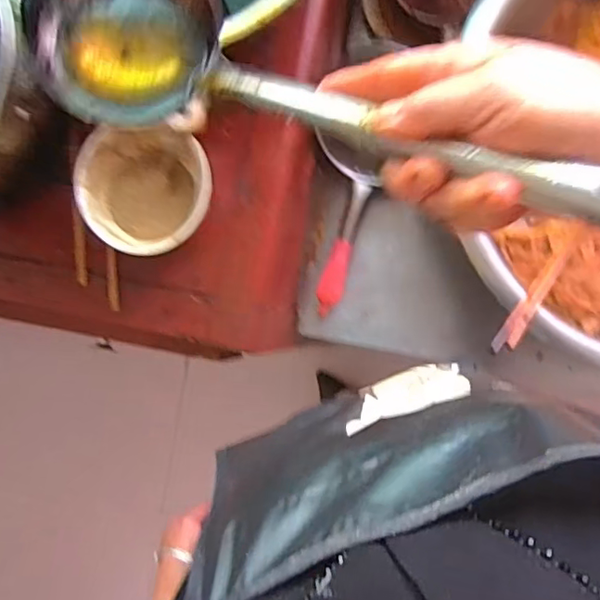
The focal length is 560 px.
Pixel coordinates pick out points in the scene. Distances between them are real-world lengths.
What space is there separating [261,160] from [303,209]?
0.191 metres

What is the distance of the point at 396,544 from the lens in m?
0.228

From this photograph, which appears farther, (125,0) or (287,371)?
(287,371)

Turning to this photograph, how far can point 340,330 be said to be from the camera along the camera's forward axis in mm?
842

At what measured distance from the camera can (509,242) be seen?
0.776m

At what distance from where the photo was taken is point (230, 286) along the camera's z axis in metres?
0.615

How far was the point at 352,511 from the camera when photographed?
0.831ft

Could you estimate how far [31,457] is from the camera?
1.744m

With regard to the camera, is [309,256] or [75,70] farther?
[309,256]

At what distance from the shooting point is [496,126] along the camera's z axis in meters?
0.250

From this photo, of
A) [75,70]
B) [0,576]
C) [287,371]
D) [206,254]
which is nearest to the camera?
[75,70]

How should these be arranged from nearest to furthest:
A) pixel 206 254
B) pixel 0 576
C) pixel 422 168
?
pixel 422 168
pixel 206 254
pixel 0 576

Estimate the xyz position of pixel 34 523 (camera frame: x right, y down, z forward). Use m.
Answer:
(-0.853, 0.719, 1.744)

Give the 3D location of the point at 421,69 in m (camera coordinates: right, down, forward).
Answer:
(0.058, -0.111, 0.285)

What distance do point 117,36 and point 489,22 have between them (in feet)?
1.430

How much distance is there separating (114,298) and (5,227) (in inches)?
5.90

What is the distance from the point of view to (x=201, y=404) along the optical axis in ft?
5.027

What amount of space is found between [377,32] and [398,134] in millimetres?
632

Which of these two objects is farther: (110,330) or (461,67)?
(110,330)

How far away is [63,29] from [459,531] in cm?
38.2

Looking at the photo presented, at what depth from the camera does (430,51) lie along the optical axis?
0.285 meters

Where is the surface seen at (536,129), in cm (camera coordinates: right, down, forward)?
(9.8, -7.0, 24.4)

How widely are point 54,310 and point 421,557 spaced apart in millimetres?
551
